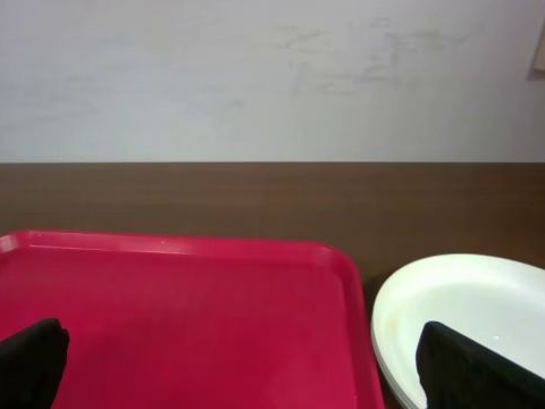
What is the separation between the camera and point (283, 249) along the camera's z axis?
38.8cm

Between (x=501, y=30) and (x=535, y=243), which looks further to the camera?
(x=501, y=30)

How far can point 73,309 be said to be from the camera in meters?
0.32

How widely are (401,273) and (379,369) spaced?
0.09 meters

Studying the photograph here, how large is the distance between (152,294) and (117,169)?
33.4cm

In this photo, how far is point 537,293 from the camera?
0.32 metres

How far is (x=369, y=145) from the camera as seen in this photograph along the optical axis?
0.61 meters

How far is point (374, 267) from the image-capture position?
38.2 centimetres

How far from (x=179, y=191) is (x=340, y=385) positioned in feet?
1.16

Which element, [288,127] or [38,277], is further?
[288,127]

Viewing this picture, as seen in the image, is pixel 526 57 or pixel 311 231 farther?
pixel 526 57

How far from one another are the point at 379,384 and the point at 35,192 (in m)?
0.54

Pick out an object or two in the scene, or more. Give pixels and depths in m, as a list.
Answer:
- plates [499,298]: 0.330 m

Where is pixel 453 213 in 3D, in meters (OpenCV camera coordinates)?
(0.222, 0.011, 0.475)

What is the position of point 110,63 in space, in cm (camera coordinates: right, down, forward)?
(-25.5, -22.3, 55.6)

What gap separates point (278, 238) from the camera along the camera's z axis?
428 mm

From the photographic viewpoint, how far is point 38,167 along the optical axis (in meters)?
0.62

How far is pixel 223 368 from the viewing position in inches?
10.82
